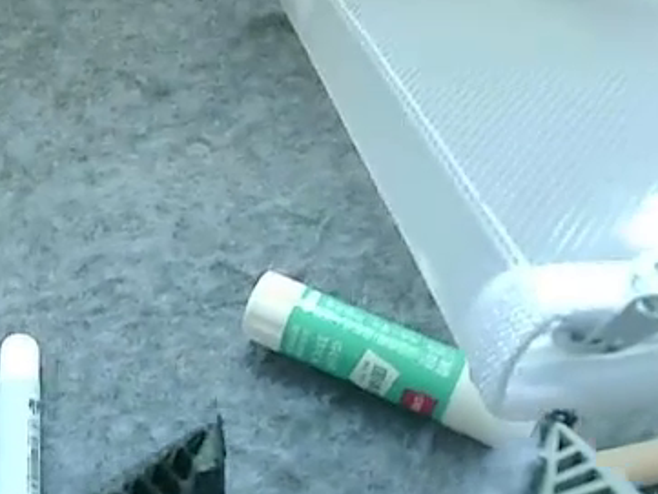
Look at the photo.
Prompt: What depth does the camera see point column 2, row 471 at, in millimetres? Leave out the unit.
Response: 199

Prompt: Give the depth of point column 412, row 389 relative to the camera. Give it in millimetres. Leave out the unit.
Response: 214

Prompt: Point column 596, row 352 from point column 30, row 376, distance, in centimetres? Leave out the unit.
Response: 14.8

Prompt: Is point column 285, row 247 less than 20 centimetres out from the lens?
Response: no

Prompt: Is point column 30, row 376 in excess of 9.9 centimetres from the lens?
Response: yes

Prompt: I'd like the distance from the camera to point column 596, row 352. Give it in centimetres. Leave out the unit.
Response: 14.2

